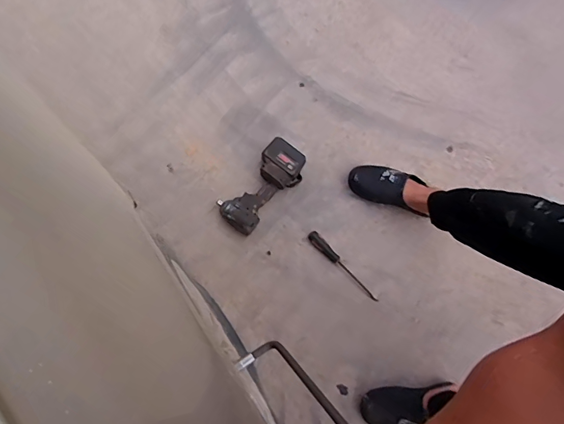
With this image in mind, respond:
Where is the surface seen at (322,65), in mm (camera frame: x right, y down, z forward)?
(119, -449, 1268)

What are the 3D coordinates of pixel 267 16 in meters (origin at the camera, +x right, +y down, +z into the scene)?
(-0.049, -0.623, 1.286)

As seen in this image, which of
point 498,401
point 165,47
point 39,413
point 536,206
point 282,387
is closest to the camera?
point 39,413

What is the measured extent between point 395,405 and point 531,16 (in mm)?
1207

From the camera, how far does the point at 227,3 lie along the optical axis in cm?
125.7

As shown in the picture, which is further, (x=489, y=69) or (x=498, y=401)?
(x=489, y=69)

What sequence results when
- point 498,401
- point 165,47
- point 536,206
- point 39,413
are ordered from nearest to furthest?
point 39,413, point 498,401, point 536,206, point 165,47

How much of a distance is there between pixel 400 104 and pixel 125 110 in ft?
2.67

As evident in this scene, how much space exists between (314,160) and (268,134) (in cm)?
15.1

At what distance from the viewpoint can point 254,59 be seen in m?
1.25

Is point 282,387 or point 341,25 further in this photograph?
point 341,25

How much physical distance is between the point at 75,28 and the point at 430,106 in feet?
3.66

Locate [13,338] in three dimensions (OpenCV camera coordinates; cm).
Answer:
(-14.9, 7.0, 21.2)

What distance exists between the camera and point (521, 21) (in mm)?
1328

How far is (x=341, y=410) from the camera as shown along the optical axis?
110.0 centimetres

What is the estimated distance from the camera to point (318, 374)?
1.12 meters

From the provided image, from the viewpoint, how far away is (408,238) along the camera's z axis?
1201 mm

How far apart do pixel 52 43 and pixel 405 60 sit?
1.09 m

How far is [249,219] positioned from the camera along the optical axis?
1102 millimetres

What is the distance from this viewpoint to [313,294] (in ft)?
3.80

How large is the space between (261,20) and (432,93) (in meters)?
0.57

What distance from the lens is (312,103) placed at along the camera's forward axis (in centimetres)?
122.6

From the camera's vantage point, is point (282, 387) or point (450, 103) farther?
point (450, 103)
